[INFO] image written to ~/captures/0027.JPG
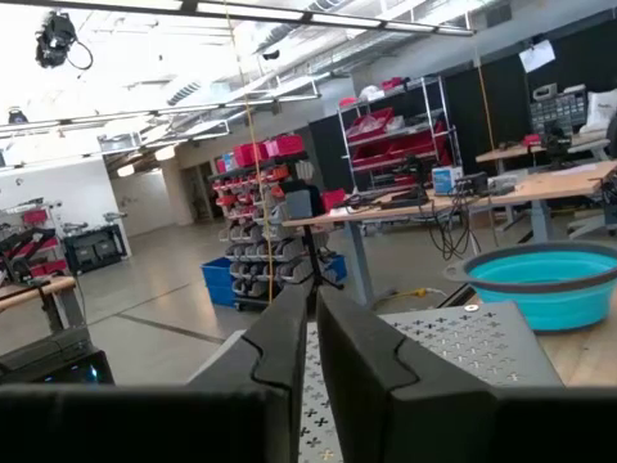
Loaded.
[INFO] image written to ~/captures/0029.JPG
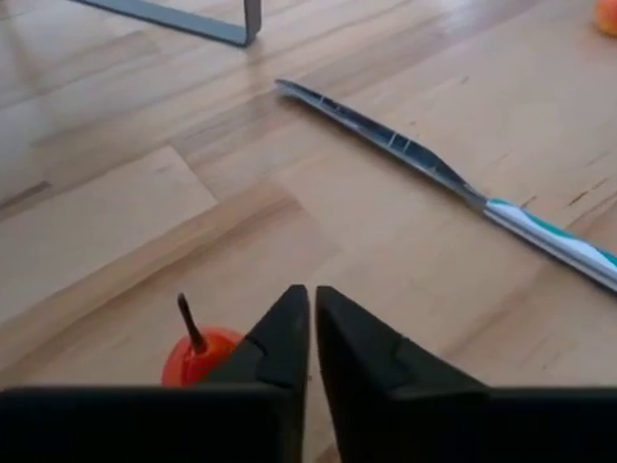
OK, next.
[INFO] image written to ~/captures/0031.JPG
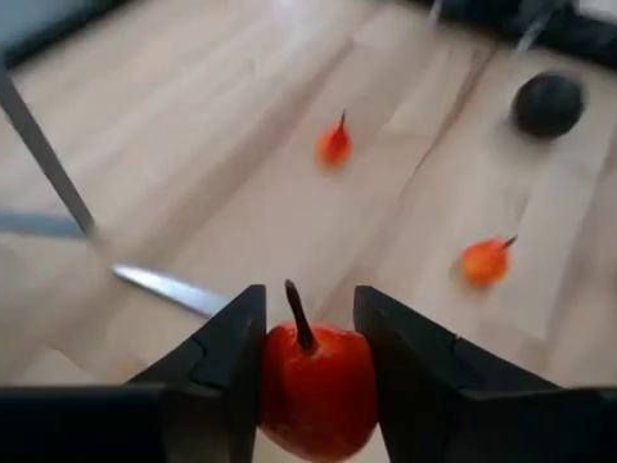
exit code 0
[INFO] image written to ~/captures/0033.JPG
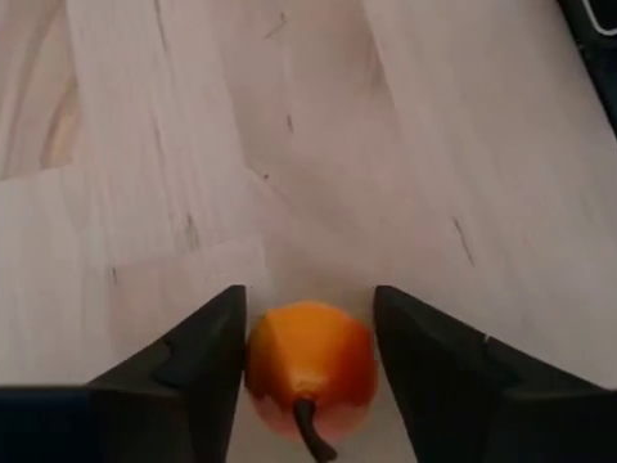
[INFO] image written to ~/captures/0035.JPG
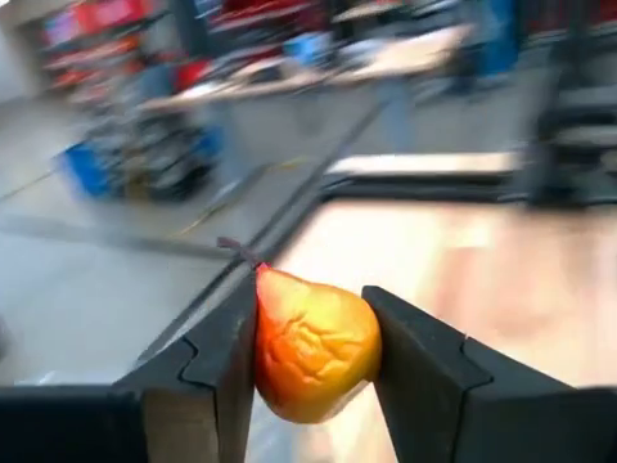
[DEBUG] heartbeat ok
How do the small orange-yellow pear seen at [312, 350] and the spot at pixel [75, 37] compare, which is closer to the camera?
The small orange-yellow pear seen at [312, 350].

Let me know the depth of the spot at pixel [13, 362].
About 1.92m.

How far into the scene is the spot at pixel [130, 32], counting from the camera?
About 2.65m.

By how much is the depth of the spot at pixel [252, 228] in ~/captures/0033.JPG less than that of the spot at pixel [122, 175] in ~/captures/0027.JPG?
5.02m.

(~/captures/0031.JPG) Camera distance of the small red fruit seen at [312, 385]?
About 0.09m.

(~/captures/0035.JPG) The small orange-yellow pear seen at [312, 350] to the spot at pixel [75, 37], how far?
About 3.35m.

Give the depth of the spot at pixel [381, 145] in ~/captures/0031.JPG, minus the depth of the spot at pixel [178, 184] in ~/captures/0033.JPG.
0.27m.

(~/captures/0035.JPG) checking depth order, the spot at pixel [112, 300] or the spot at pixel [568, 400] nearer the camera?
The spot at pixel [568, 400].

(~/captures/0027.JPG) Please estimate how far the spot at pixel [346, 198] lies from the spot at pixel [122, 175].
About 3.40m.

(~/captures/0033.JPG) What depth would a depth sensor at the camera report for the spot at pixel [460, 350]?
About 0.07m.

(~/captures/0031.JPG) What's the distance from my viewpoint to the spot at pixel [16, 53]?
About 0.40m.

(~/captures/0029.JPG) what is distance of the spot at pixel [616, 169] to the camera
About 0.19m.

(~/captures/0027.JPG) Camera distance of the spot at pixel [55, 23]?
About 3.18m.

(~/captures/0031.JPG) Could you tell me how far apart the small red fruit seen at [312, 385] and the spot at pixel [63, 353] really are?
About 0.24m.

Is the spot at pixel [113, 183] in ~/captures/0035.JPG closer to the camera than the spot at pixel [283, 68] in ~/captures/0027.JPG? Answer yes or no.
Yes.

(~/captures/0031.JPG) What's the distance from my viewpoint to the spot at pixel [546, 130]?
About 0.40m.

